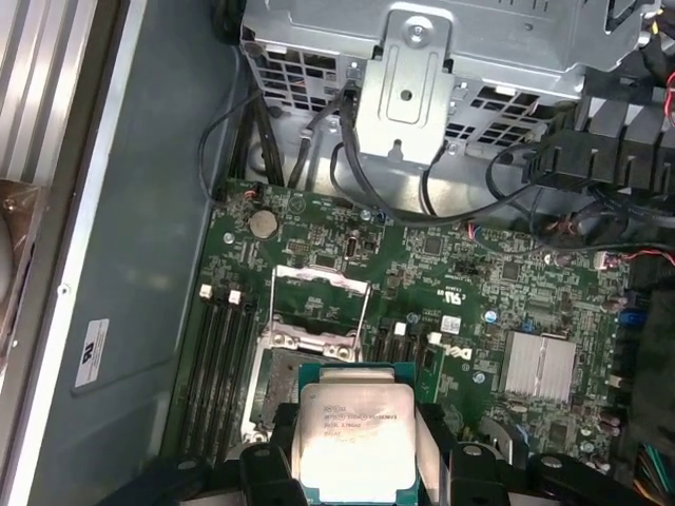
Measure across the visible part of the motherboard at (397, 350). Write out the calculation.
Physical size ≈ 30.3 cm
Edges: (189, 314), (610, 387)
Apparent size = √((610 - 189)² + (387 - 314)²) = 427 px
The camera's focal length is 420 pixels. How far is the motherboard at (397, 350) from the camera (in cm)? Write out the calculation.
Distance = focal length × physical size / apparent size = 420 × 30.3 / 427 = 29.8 cm
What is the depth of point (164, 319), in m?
0.265
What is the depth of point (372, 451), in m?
0.154
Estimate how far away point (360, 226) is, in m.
0.304
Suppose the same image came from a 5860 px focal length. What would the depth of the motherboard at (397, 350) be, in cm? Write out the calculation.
Distance = focal length × physical size / apparent size = 5860 × 30.3 / 427 = 415.8 cm
